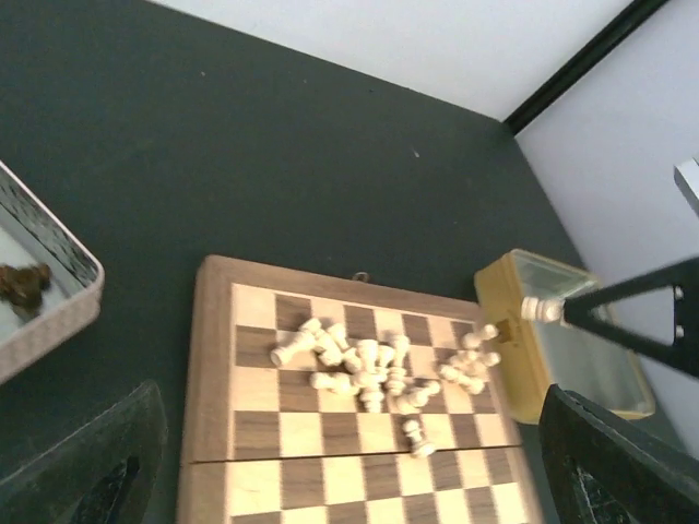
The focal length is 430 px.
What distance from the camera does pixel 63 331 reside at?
25.3 cm

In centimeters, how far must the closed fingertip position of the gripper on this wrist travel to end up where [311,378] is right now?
21.2

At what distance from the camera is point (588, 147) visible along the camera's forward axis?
0.747 m

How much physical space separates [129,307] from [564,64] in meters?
0.806

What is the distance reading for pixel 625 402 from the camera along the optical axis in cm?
50.9

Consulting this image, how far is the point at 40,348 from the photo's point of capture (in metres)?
0.246

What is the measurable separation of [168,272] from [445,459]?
25.8cm

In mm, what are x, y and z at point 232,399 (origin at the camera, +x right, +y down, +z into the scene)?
(-76, 86, 274)

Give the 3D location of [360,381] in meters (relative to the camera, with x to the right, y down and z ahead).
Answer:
(0.007, 0.084, 0.308)

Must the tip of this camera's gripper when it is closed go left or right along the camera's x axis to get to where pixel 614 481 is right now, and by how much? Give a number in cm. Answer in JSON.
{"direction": "right", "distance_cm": 4.3}

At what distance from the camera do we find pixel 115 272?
299 mm

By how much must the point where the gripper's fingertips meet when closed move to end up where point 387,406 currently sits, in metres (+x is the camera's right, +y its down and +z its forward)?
(0.027, 0.077, 0.237)

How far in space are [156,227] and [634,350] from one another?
338 millimetres

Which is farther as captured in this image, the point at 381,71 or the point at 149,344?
the point at 381,71

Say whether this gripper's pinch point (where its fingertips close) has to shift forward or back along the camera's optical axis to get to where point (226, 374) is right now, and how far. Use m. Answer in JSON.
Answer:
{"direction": "forward", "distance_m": 0.184}

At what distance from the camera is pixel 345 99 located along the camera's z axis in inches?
22.28

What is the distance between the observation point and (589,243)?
29.23 inches

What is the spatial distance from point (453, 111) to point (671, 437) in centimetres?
58.4

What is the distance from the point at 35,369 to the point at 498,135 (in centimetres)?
76.0

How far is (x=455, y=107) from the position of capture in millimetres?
743

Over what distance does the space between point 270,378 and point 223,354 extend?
1.42 inches

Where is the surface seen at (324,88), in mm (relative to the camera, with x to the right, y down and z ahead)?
(-34, -229, 554)

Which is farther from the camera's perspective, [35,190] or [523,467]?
[523,467]

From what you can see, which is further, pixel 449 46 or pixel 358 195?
pixel 449 46

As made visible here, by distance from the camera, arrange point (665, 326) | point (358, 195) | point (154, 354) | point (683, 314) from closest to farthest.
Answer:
point (683, 314)
point (154, 354)
point (358, 195)
point (665, 326)

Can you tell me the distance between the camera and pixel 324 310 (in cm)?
34.8

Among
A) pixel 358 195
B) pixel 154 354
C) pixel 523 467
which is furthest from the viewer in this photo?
pixel 358 195
